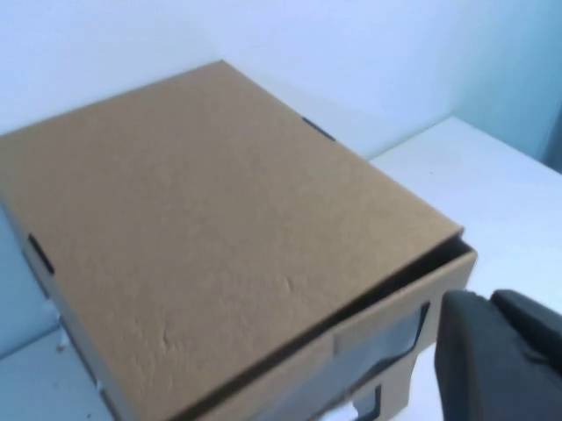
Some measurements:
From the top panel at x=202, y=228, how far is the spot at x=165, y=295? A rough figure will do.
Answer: approx. 68 mm
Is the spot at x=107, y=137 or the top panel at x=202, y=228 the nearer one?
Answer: the top panel at x=202, y=228
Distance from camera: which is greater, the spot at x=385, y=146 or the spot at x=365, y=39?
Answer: the spot at x=385, y=146
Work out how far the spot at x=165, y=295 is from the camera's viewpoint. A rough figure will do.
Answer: approx. 369 mm
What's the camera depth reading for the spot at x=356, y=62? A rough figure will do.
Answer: approx. 750 mm
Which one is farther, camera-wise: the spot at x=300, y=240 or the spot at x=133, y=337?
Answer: the spot at x=300, y=240
